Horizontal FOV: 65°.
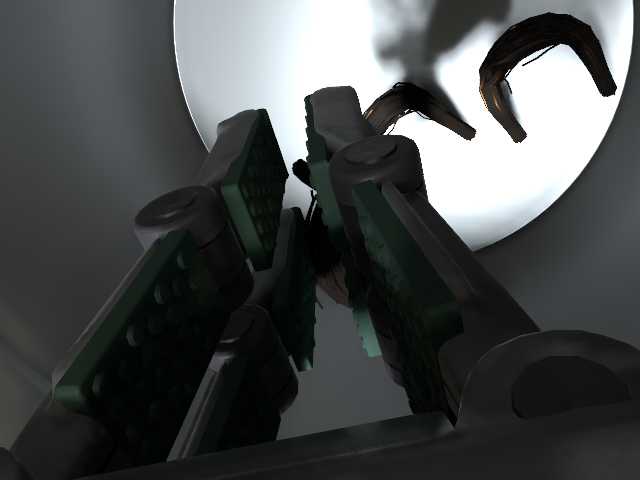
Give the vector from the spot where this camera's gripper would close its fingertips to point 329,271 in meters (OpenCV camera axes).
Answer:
(0.005, 0.015, 0.015)

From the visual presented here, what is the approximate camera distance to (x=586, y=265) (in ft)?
0.618

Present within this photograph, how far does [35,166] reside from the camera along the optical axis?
7.67 inches

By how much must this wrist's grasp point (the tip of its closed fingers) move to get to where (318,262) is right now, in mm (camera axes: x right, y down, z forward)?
(2, 13, 16)

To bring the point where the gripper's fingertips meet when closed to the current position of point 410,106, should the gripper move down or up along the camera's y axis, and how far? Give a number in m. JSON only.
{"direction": "up", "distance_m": 0.051}

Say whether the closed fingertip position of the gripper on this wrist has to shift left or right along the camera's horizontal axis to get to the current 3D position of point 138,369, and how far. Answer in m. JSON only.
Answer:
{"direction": "left", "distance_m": 0.022}

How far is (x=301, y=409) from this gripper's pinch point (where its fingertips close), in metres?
0.111

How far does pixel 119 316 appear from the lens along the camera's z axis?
6.6cm

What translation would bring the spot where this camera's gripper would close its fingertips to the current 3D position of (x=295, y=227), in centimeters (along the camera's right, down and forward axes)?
(-0.4, 0.3, 0.8)

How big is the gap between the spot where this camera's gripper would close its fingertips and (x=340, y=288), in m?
0.031

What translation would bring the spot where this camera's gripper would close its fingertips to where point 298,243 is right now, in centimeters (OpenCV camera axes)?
(-0.3, 0.7, 0.3)

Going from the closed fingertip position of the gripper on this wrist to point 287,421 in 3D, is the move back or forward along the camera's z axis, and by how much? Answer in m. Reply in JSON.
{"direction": "forward", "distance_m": 0.076}

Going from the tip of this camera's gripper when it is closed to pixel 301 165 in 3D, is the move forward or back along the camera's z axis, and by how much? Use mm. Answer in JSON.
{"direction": "forward", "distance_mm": 35}

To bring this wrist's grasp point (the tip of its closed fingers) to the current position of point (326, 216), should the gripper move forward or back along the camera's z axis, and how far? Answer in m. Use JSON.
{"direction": "back", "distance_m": 0.032}

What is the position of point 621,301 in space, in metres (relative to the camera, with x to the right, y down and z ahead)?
(0.096, 0.020, 0.161)

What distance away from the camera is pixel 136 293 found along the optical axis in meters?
0.070

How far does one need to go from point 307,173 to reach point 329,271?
0.034m

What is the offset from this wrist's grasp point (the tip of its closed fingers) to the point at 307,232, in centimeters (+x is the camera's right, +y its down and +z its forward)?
(-0.2, 0.4, 1.9)
